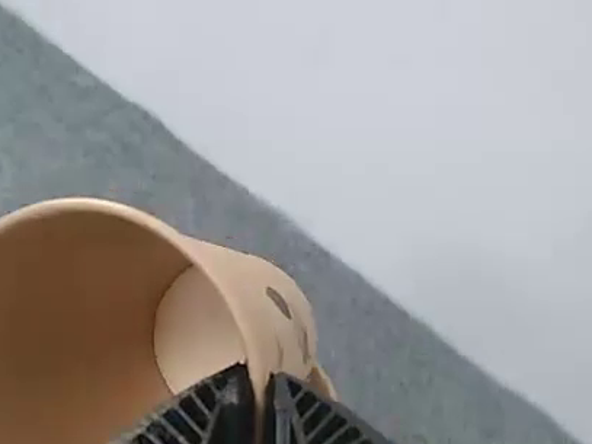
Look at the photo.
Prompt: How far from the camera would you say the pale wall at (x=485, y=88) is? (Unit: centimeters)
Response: approximately 44.2 cm

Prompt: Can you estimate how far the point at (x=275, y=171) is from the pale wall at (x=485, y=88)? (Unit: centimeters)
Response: approximately 20.4 cm

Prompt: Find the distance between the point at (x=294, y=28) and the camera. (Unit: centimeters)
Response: approximately 49.6 cm

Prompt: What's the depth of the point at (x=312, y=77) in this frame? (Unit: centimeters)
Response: approximately 51.0 cm

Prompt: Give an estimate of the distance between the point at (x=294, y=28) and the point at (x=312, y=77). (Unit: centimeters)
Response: approximately 3.8 cm

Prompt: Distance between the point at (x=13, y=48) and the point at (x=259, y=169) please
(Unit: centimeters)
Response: approximately 22.6 cm

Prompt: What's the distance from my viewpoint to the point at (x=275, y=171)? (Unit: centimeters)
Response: approximately 57.9 cm

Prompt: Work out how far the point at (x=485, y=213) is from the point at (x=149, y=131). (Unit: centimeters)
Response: approximately 28.4 cm

